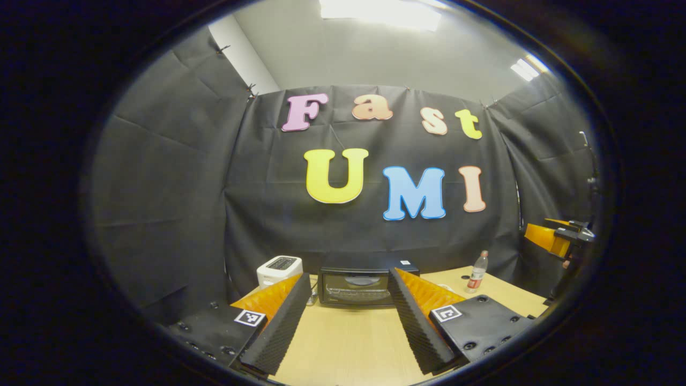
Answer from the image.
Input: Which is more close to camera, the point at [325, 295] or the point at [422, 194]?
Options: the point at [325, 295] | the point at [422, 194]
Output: the point at [325, 295]
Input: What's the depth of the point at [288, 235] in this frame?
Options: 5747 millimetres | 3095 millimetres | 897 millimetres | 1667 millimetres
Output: 897 millimetres
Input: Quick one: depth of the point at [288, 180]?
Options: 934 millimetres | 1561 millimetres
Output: 934 millimetres
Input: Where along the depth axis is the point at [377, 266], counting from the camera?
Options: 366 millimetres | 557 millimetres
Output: 557 millimetres
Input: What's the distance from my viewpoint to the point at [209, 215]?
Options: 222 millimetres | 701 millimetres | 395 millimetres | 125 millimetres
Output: 701 millimetres
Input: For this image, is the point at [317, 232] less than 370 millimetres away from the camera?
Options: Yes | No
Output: No
